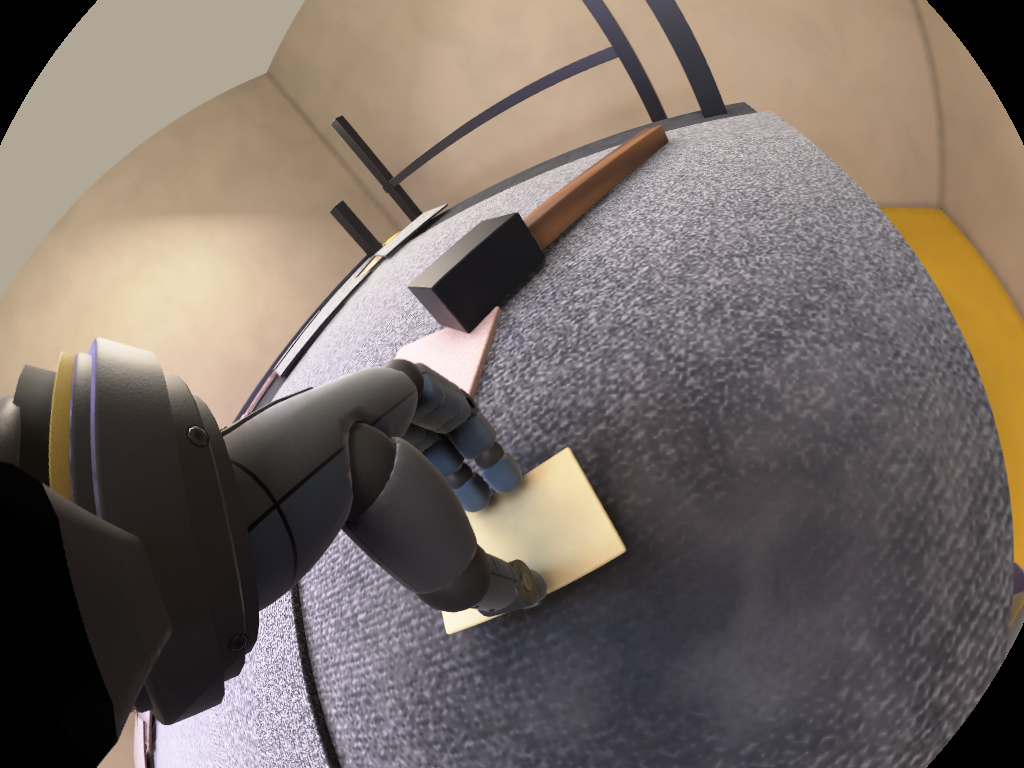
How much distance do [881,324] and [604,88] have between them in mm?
1707

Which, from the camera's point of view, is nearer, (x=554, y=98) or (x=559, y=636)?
(x=559, y=636)

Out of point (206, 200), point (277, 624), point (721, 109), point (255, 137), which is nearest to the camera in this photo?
point (277, 624)

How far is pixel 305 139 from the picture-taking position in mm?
1714

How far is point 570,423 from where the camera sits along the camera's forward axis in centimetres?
19.7

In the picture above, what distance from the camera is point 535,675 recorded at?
0.111 metres

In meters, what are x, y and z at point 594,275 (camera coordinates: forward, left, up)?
(0.285, -0.073, 0.096)

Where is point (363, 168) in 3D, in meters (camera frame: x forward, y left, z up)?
(1.992, 1.093, 1.586)

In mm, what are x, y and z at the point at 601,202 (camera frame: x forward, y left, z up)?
(391, -117, 237)

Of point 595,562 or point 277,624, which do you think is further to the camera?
point 277,624

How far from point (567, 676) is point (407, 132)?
7.884 ft

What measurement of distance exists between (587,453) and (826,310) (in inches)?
6.66

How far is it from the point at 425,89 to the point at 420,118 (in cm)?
20.3

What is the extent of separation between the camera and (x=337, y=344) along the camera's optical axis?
0.665 metres

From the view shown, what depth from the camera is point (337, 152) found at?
6.266ft

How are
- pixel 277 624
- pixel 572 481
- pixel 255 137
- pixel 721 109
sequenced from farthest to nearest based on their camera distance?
pixel 255 137 > pixel 721 109 > pixel 277 624 > pixel 572 481

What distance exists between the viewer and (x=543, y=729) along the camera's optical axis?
0.297 feet

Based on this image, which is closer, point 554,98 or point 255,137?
point 554,98

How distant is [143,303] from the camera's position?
1.041 metres

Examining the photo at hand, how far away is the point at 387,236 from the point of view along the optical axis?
92.34 inches

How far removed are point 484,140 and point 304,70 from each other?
1.519 metres

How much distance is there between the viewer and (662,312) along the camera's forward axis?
212mm

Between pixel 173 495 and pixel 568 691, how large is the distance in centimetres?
15.2
